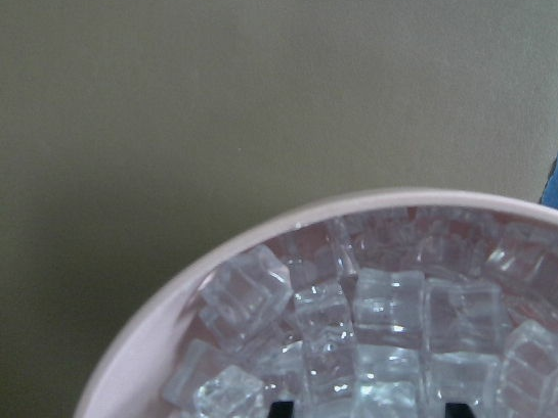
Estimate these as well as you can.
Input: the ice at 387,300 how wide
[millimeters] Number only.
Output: 23
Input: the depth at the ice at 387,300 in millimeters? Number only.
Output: 166
